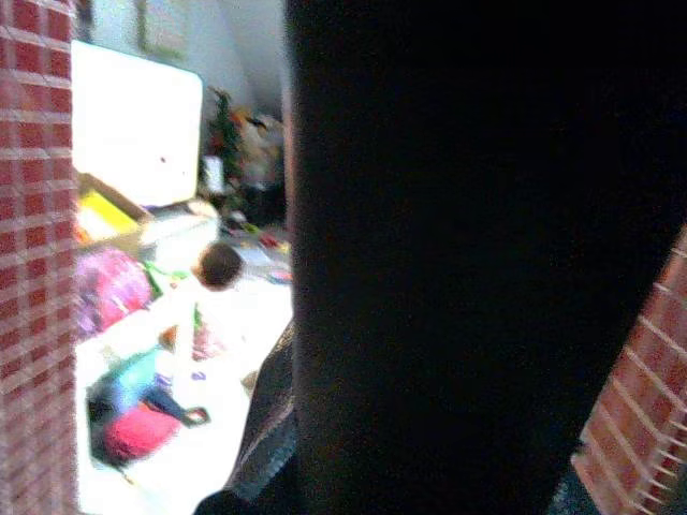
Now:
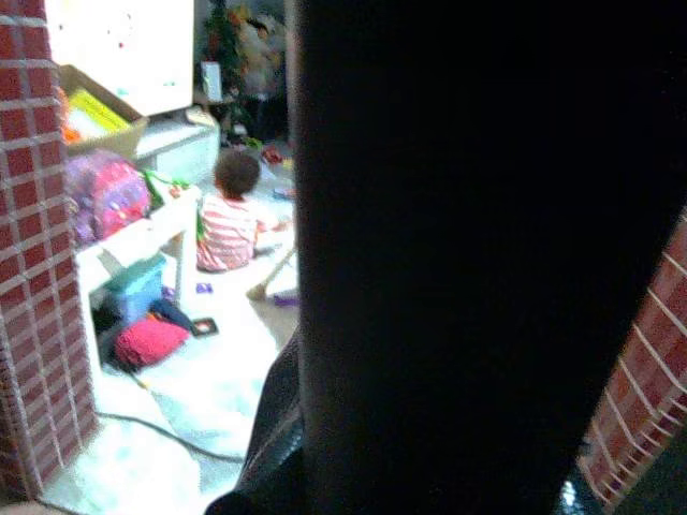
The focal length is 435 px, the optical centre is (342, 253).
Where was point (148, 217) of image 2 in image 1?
[146, 308]
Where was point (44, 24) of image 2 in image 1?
[70, 152]
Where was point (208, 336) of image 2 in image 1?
[200, 425]
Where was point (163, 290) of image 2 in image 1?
[157, 378]
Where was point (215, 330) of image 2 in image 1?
[207, 419]
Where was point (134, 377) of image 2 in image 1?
[122, 471]
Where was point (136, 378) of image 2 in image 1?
[125, 473]
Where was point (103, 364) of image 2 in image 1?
[92, 458]
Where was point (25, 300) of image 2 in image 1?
[25, 398]
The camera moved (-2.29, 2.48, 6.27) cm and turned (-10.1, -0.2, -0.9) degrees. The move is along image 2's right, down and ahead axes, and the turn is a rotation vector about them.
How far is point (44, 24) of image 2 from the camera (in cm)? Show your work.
Same point in image 1: (70, 152)
Lens distortion: small
Without the rotation = (70, 152) rotated by (10.1, 0.2, 0.9) degrees = (58, 63)
Disparity in y = 63 - 24 = 39 px
Pixels from centre = 63 - 253 = -190 px
Depth = (focal length · move down - pixels from centre · move ahead) / disparity = (435 · 2.48 - (-190) · 6.27) / 39 = (1078.8 - (-1191.3)) / 39 = 2270.1 / 39 = 58.2 cm
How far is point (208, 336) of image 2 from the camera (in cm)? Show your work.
Same point in image 1: (200, 425)
Lens distortion: small
Without the rotation = (200, 425) rotated by (10.1, 0.2, 0.9) degrees = (207, 339)
Disparity in y = 339 - 336 = 3 px, too small to triangulate
Depth by eye ≈ 123.3 cm
